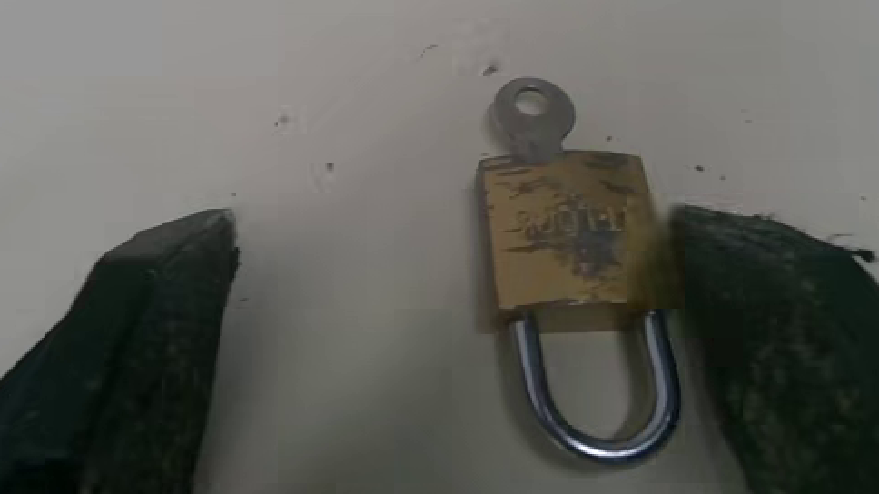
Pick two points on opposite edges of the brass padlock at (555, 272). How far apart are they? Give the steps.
Real size ≈ 2.2 cm
Edges: (495, 282), (653, 258)
Size in the image = √((653 − 495)² + (282 − 258)²) = 160 px
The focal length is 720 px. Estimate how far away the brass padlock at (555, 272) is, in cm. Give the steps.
Depth = focal length × real size / size in the image = 720 × 2.2 / 160 = 9.9 cm
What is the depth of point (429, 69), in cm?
12.1
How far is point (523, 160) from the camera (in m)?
0.11
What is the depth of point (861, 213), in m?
0.11
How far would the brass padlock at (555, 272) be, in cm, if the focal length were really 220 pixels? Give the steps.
Depth = focal length × real size / size in the image = 220 × 2.2 / 160 = 3.0 cm
